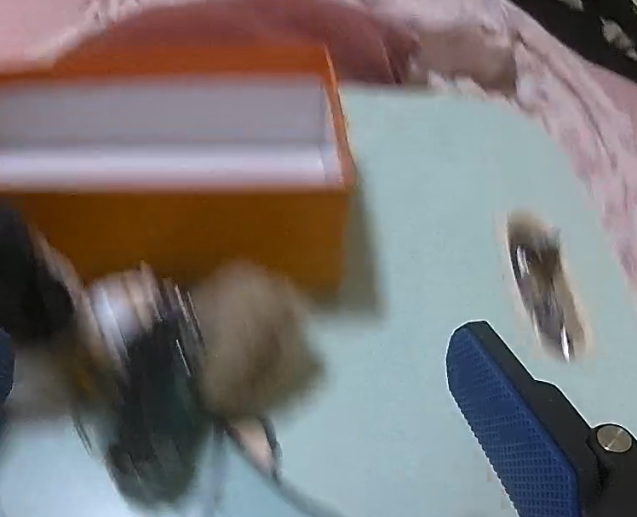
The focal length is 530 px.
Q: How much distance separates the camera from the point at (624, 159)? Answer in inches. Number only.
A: 22.3
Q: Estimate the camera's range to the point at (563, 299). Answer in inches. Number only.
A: 9.7
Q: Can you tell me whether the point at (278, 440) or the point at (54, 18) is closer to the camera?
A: point at (278, 440)
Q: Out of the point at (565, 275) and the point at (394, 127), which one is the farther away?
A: point at (394, 127)
